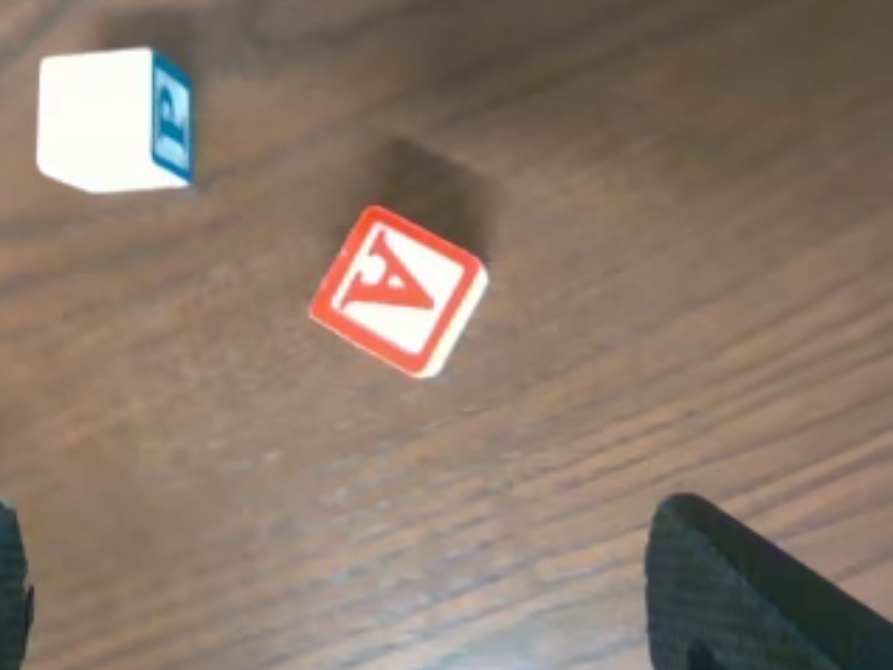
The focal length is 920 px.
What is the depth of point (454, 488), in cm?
22.6
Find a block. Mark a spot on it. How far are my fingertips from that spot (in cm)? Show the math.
Where the fingertips would meet: pixel (322, 570), depth ≈ 9.5 cm
Block: pixel (116, 97), depth ≈ 22.8 cm
Forward = object depth − fingertip depth = 22.8 − 9.5 = 13.3 cm
Right of the fingertips ≈ -5.1 cm
Down from the fingertips ≈ -6.9 cm
Total distance = √(forward² + right² + down²) = √(13.3² + (-5.1)² + (-6.9)²) = 15.8 cm
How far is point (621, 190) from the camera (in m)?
0.227
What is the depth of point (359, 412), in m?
0.234
